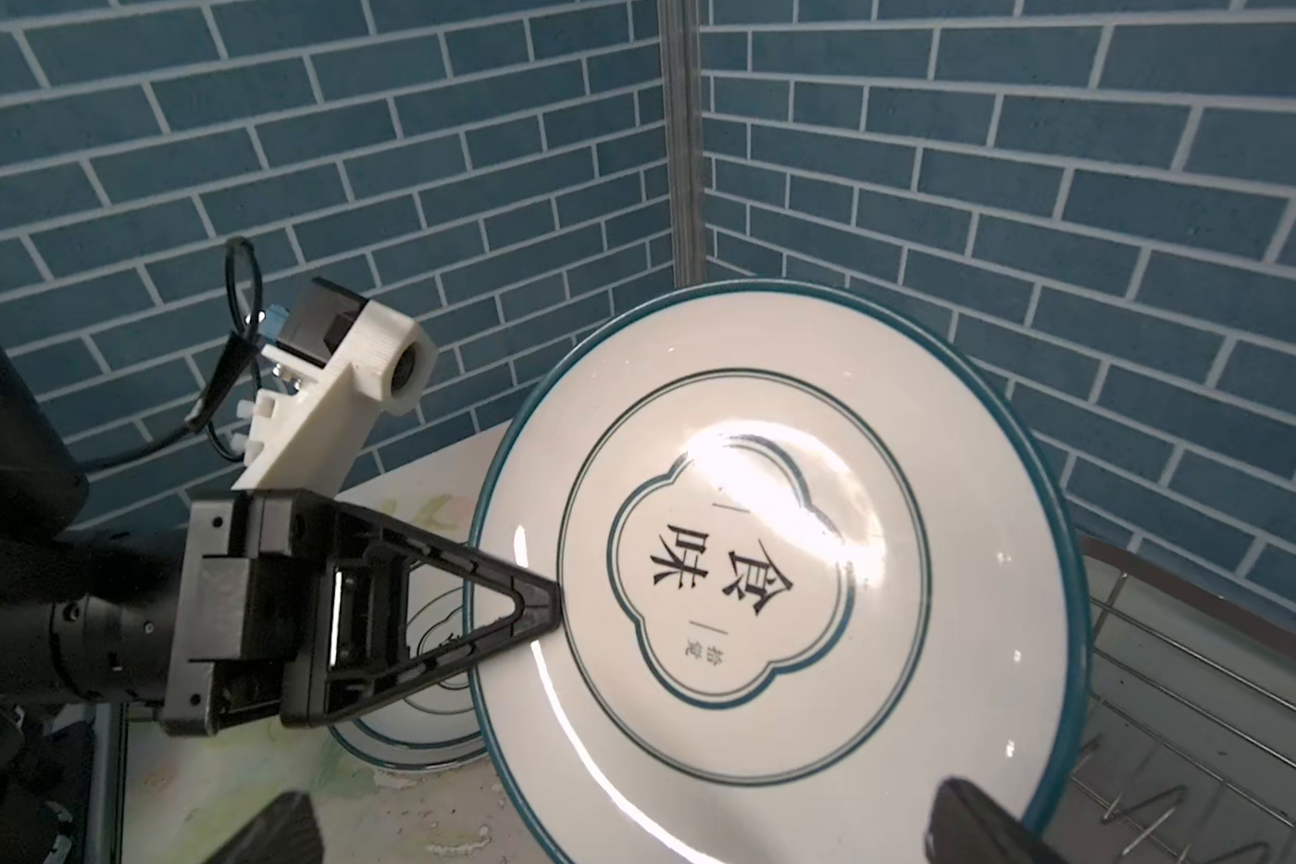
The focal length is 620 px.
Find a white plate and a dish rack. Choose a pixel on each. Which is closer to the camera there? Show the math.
White plate: pixel (775, 486), depth: about 18.5 cm
Dish rack: pixel (1275, 814), depth: about 34.8 cm
Compare the depths: 18.5 < 34.8
Closer: white plate
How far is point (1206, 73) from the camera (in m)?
0.376
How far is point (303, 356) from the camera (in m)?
0.213
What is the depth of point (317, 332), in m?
0.213
